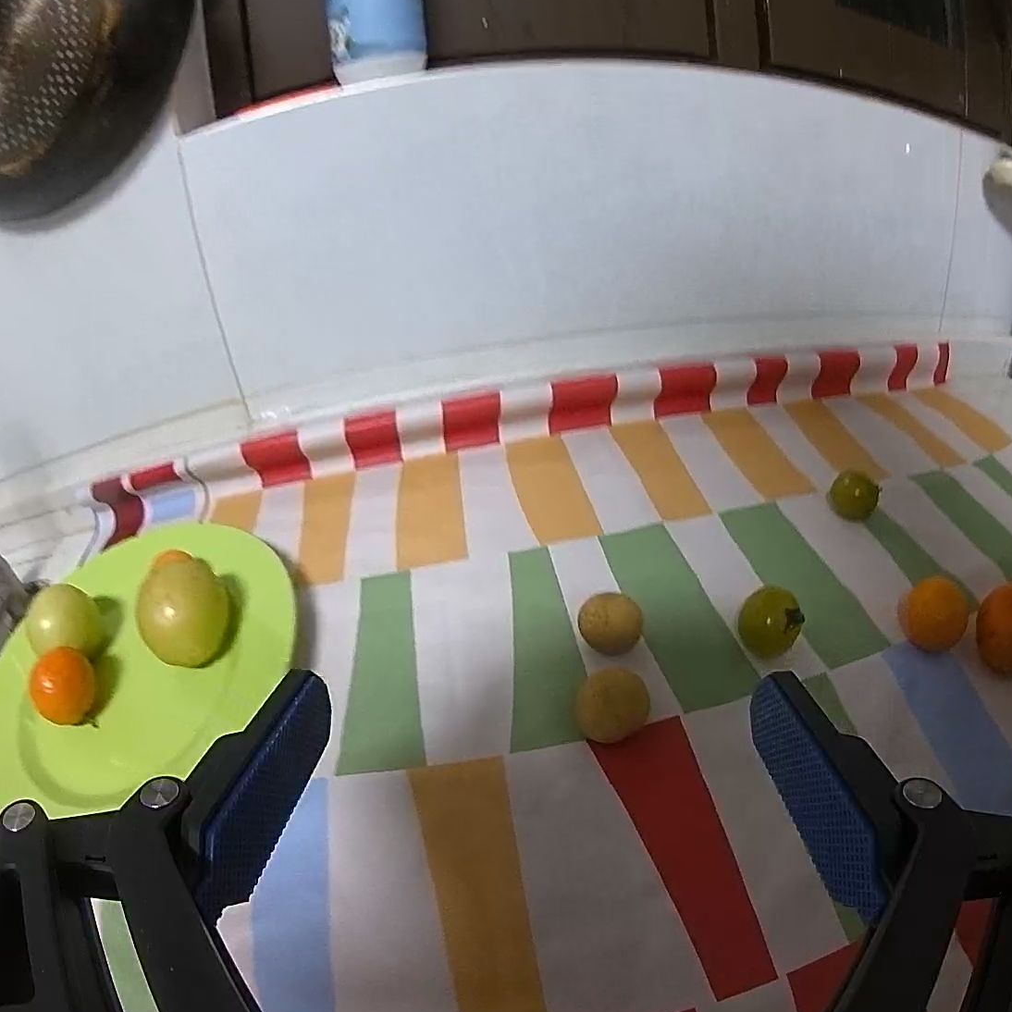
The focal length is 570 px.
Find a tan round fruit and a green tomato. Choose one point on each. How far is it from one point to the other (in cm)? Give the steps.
Tan round fruit: at (610, 708), depth ≈ 19.6 cm
Green tomato: at (770, 620), depth ≈ 21.7 cm
Difference across the image ≈ 7.3 cm
Depth difference = 21.7 - 19.6 = 2.1 cm
Total distance = sqrt(difference across the image^2 + depth difference^2) = sqrt(7.3^2 + 2.1^2) = 7.6 cm
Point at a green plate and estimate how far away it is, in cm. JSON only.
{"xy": [158, 716], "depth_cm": 21.4}
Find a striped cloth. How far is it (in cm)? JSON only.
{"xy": [487, 900], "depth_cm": 15.8}
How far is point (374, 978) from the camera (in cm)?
13.4
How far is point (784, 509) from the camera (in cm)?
30.7
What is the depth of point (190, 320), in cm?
30.4
